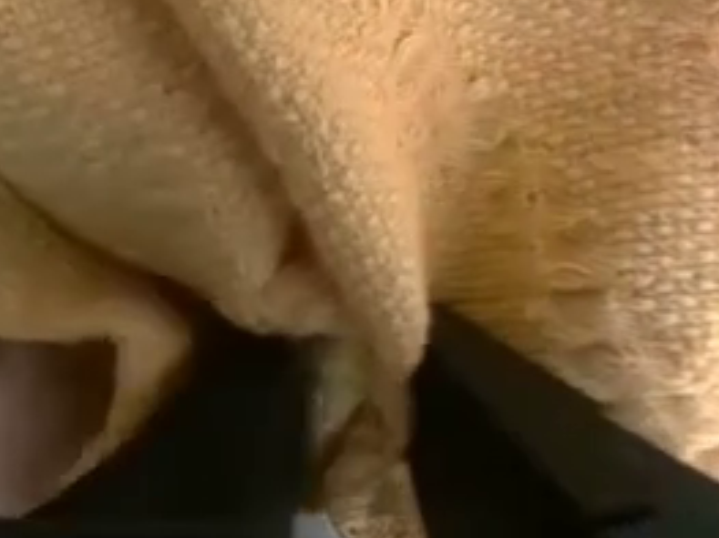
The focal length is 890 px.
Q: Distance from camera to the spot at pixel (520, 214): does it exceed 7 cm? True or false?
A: true
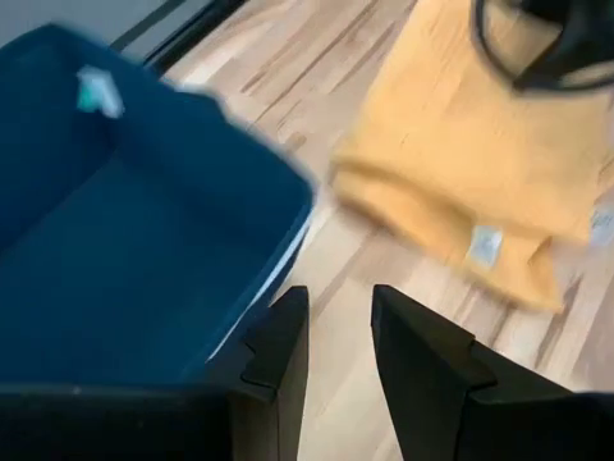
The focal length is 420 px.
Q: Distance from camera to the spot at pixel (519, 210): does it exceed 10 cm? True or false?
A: true
